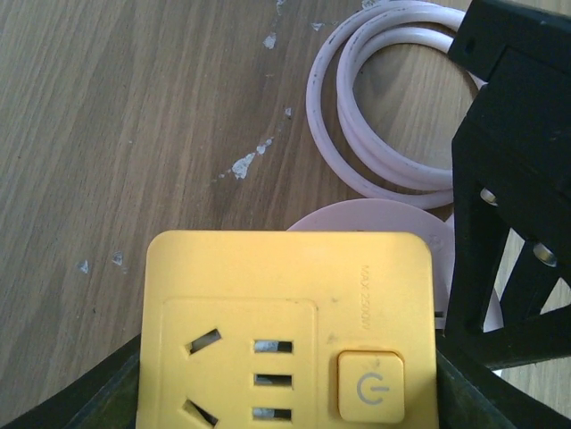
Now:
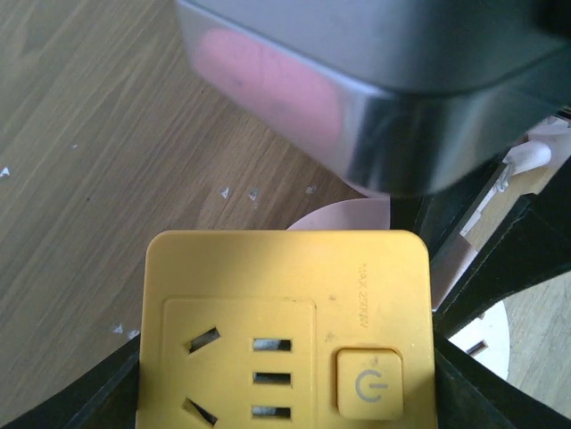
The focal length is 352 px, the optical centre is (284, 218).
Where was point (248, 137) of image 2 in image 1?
[92, 196]
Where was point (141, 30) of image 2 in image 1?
out of view
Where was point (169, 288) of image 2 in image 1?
moved
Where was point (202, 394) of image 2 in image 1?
moved
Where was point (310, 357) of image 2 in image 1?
moved
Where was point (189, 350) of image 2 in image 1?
moved
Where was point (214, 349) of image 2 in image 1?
moved
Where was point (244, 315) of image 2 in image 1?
moved
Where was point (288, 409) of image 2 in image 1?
moved
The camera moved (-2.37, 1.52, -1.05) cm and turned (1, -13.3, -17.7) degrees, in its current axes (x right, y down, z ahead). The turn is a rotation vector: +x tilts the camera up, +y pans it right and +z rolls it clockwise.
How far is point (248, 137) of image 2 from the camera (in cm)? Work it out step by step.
In image 1: (92, 196)
Lens distortion: small
Corrected for the turn = (92, 196) rotated by (-1, 13.3, 17.7) degrees = (200, 163)
Parallax in x = 200 - 248 = -48 px
Pixels from centre = 200 - 284 = -84 px
Depth = (focal length · move right - pixels from centre · move ahead) / parallax = (352 · (-2.37) - (-84) · (-1.05)) / (-48) = (-834.24 - 88.2) / (-48) = -922.44 / (-48) = 19.2 cm
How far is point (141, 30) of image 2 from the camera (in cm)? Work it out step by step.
In image 1: out of view, so can't triangulate
Depth ≈ 20.4 cm
